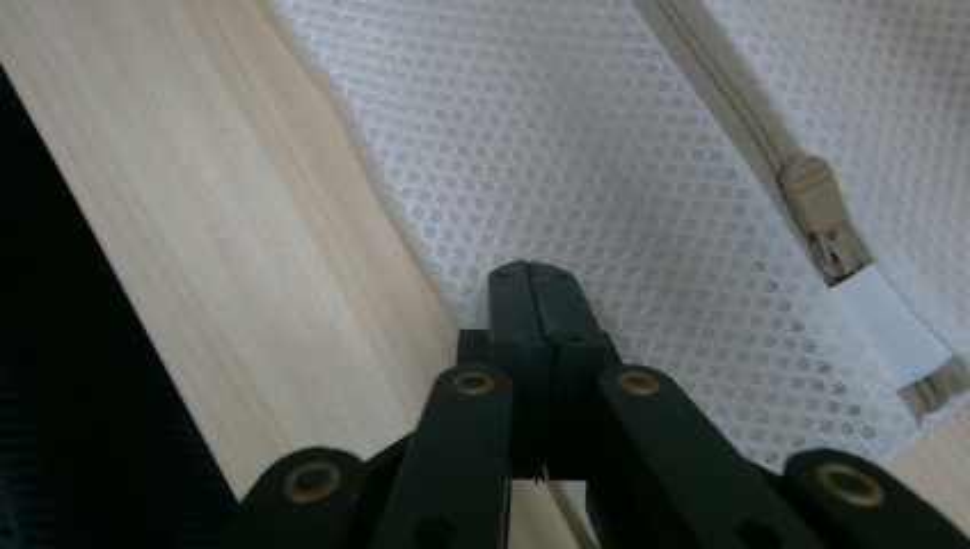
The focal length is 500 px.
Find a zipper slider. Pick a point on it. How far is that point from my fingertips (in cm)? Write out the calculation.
Where the fingertips would meet: at (523, 303), depth ≈ 11.2 cm
Zipper slider: at (811, 186), depth ≈ 11.0 cm
Forward = object depth − fingertip depth = 11.0 − 11.2 = -0.2 cm
Right of the fingertips ≈ 6.4 cm
Down from the fingertips ≈ -2.6 cm
Distance = √(forward² + right² + down²) = √((-0.2)² + 6.4² + (-2.6)²) = 6.9 cm
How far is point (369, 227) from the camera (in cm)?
11.5
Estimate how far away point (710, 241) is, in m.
0.11
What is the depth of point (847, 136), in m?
0.12
